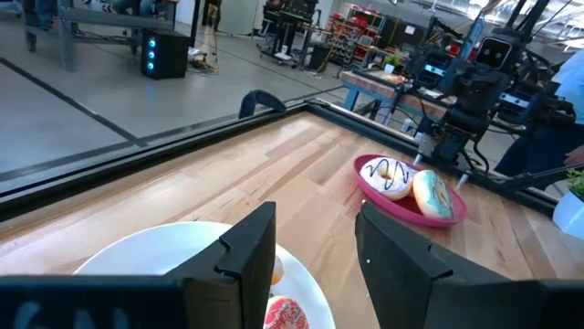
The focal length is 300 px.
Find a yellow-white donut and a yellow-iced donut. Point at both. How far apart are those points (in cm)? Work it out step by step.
Yellow-white donut: pixel (388, 175), depth ≈ 47.2 cm
Yellow-iced donut: pixel (431, 191), depth ≈ 44.2 cm
Difference across the image ≈ 6.0 cm
Depth difference = 47.2 − 44.2 = 3.0 cm
Distance = √(difference across the image² + depth difference²) = √(6.0² + 3.0²) = 6.7 cm
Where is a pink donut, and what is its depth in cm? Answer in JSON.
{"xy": [285, 314], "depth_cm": 21.4}
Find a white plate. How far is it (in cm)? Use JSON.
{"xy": [151, 251], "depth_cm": 26.1}
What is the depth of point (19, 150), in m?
1.827
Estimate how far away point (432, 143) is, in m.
0.727
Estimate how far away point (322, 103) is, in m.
0.855
